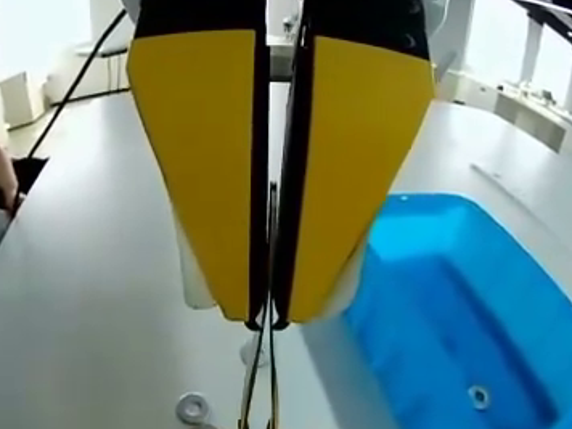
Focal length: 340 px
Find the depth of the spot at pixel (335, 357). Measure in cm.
16.3

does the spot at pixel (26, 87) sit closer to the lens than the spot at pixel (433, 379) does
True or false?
false

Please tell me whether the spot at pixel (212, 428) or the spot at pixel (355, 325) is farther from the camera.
spot at pixel (355, 325)

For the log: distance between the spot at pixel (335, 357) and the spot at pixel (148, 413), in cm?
9.7

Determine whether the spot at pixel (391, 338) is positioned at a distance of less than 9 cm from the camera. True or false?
false

